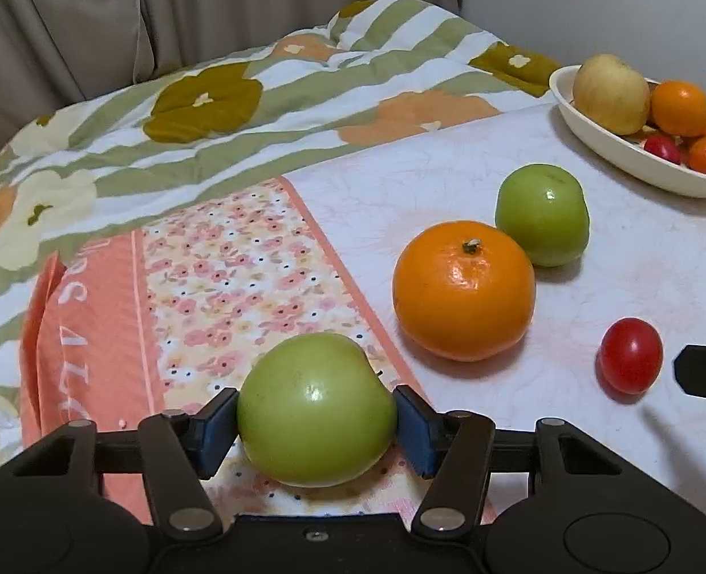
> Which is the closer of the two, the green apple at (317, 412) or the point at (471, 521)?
the point at (471, 521)
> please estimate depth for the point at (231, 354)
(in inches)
7.7 in
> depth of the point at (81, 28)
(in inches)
30.0 in
